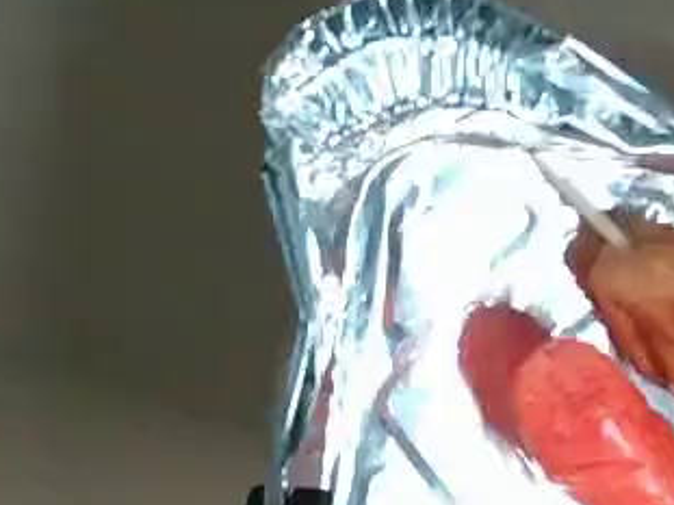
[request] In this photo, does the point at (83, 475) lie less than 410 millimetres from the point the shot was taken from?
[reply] yep
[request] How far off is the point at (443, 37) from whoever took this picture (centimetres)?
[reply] 14.6
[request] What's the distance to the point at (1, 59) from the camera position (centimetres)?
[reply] 18.1
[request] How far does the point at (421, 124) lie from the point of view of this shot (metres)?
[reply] 0.153
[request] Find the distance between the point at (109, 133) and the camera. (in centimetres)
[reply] 18.8
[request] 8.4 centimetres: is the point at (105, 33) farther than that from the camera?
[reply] yep
